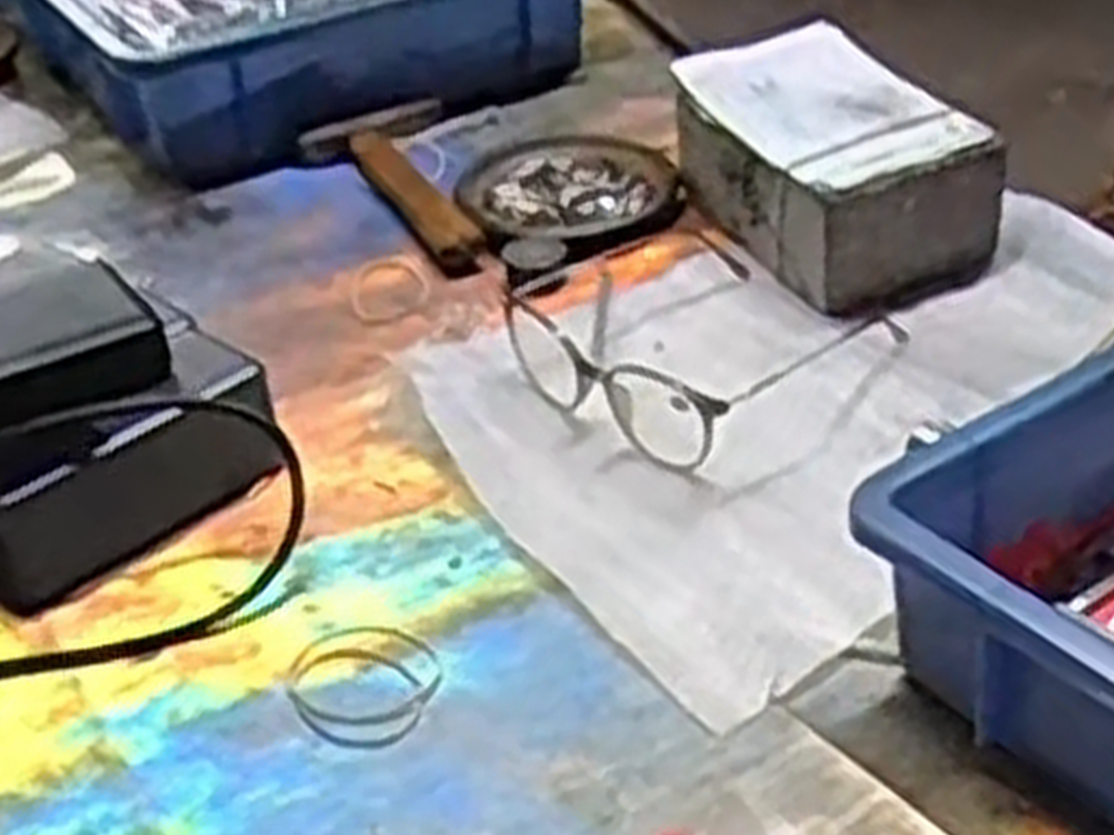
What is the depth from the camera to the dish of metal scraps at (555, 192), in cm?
89.9
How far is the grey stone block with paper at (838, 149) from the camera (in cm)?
85.2
